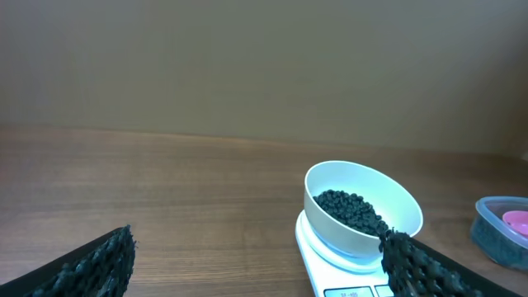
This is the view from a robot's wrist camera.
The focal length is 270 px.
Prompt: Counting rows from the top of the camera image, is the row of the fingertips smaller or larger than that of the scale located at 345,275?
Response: Smaller

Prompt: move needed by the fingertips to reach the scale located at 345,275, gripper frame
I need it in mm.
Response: 106 millimetres right; 233 millimetres down; 172 millimetres forward

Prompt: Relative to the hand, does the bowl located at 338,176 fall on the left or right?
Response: Right

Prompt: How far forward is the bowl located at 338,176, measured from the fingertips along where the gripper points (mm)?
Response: Around 317 millimetres

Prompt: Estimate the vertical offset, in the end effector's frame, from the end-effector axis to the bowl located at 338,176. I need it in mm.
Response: 168 millimetres down

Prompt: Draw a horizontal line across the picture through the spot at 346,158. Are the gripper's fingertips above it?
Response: No

